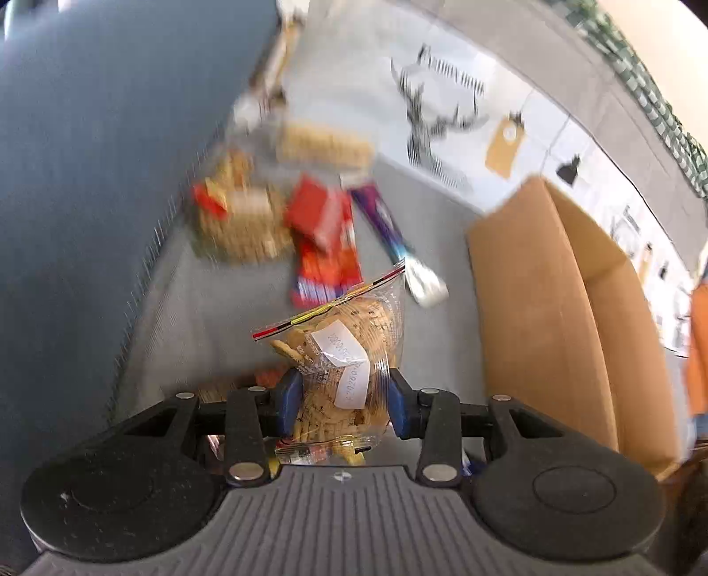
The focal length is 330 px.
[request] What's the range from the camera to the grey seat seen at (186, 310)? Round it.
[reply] 9 in
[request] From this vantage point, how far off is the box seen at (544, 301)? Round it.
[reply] 11 in
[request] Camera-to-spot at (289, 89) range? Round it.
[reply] 16 in
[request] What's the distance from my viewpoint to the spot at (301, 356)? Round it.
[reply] 5 in
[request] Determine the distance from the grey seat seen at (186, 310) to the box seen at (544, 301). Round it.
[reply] 12 in
